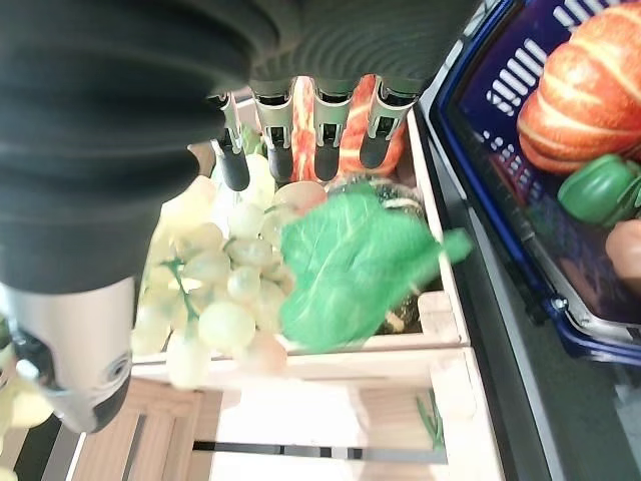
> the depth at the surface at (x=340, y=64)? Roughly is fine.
Approximately 0.08 m.
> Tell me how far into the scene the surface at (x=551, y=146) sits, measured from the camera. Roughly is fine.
Approximately 0.42 m.
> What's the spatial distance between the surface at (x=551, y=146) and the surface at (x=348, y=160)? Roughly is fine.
Approximately 0.27 m.
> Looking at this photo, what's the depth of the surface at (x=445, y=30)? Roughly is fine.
Approximately 0.07 m.
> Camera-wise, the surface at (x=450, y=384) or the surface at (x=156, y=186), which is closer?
The surface at (x=156, y=186).
